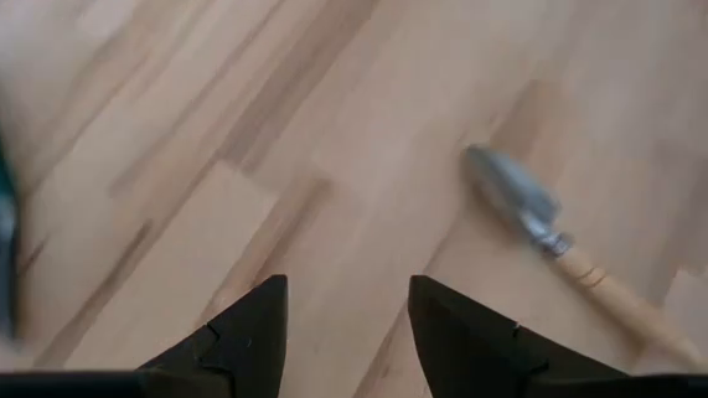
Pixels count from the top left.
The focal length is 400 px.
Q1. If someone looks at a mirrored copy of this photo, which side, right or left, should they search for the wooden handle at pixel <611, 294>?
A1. Left

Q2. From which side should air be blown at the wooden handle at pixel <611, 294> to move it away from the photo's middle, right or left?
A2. Left

